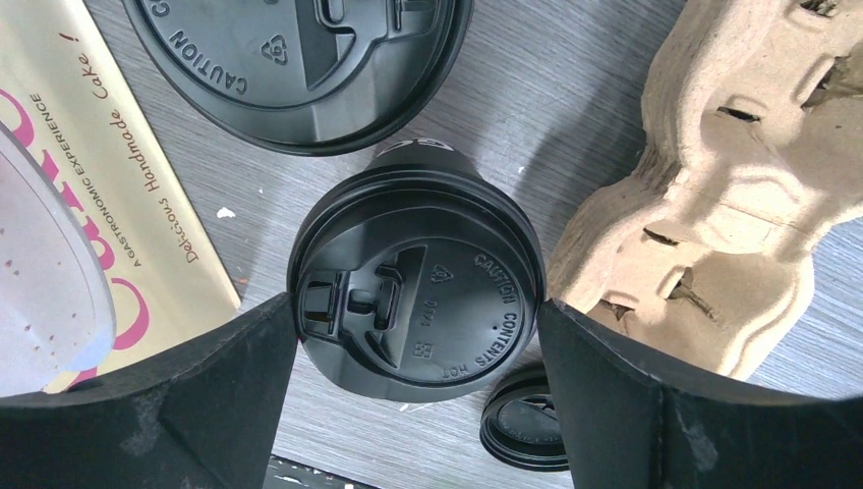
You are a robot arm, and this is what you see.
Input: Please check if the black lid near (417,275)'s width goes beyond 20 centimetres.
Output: No
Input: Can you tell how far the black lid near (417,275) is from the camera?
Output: Around 5.3 inches
